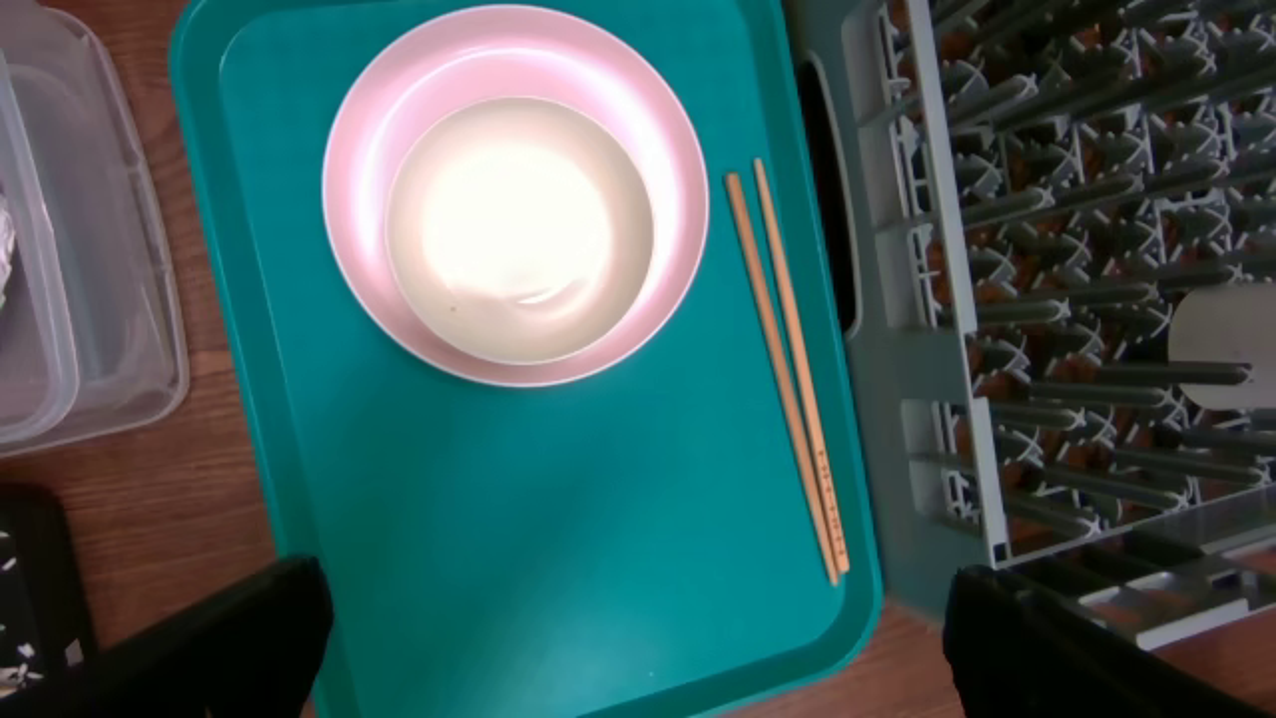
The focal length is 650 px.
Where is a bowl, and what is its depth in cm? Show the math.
Pixel: (489, 52)
Edges: (323, 196), (706, 196)
Size in pixels = 706 - 323 = 383 px
True size: about 18.5 cm
Distance from the camera = focal length * true size / size in pixels = 650 * 18.5 / 383 = 31.4 cm
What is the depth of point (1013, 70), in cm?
38.2
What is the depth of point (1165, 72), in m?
0.394
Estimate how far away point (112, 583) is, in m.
0.304
